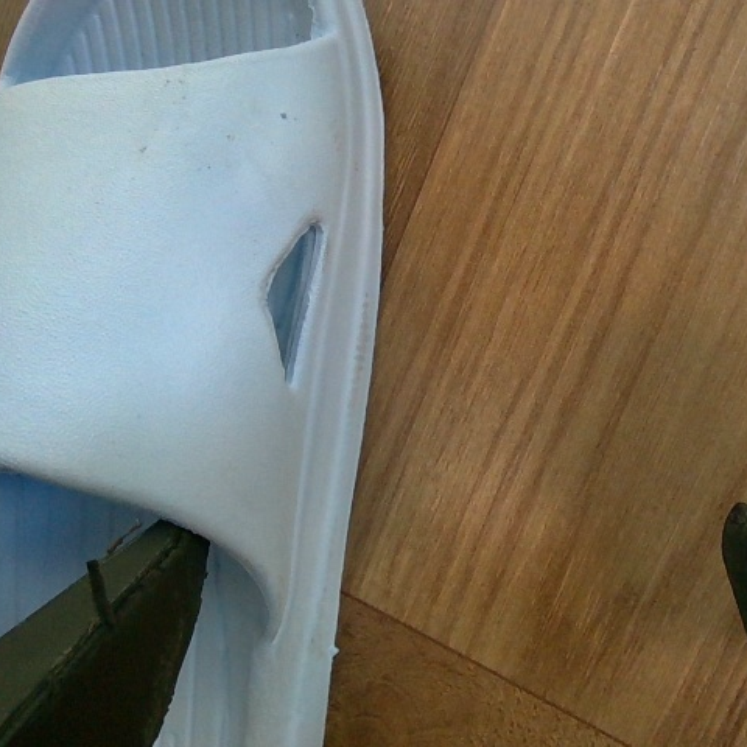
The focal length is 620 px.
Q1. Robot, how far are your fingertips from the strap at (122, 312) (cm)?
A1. Around 6.0cm, I'd say.

